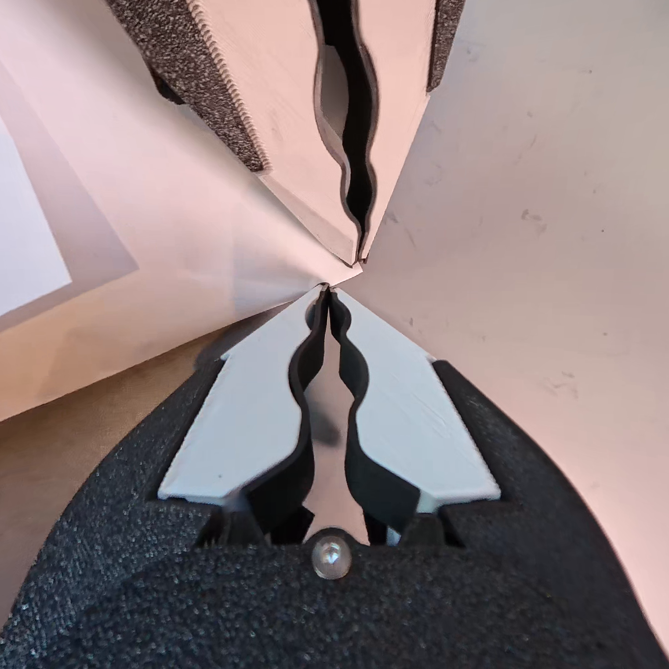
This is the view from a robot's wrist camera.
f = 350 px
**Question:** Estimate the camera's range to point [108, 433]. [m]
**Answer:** 0.130

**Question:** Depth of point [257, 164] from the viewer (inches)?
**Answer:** 3.8

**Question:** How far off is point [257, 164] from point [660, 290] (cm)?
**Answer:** 24.1

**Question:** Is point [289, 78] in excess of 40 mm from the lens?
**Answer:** Yes.

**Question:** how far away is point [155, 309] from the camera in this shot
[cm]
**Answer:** 13.5

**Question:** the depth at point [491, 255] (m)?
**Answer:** 0.179

